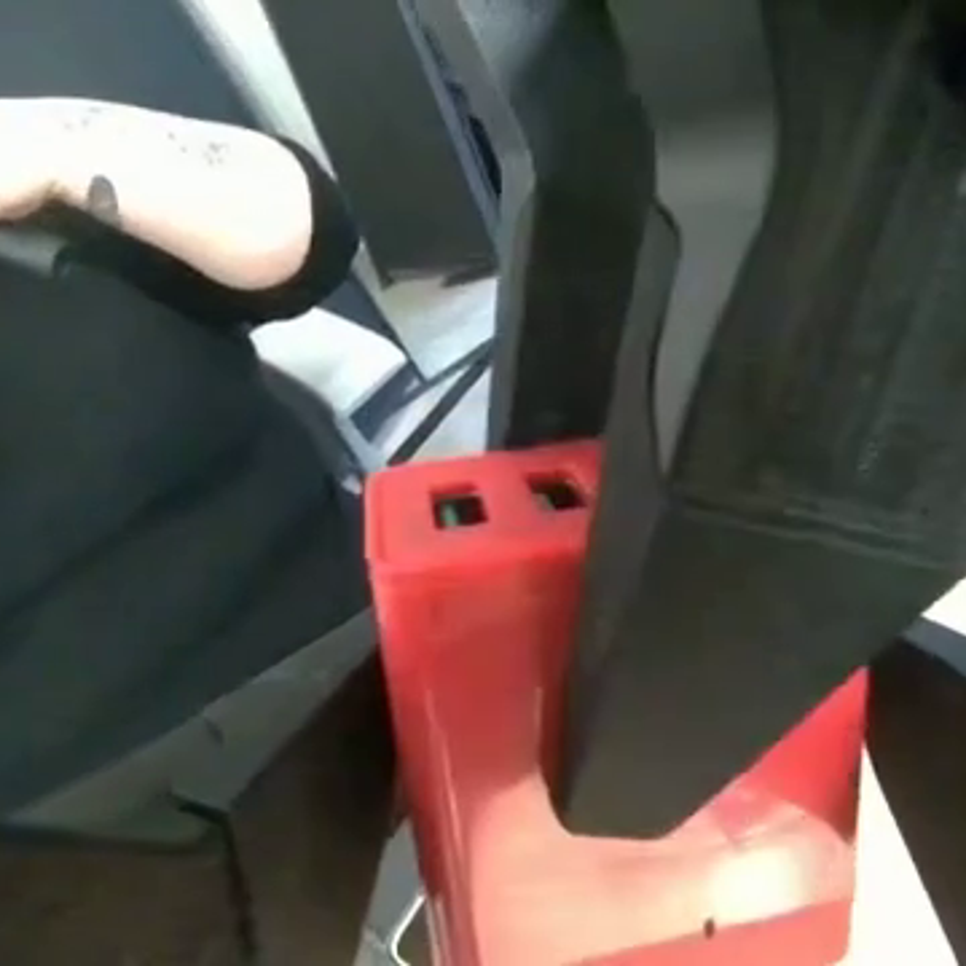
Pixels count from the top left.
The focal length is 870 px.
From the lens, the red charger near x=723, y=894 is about 99 mm away.
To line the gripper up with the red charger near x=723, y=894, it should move 8 mm to the right and 23 mm down.
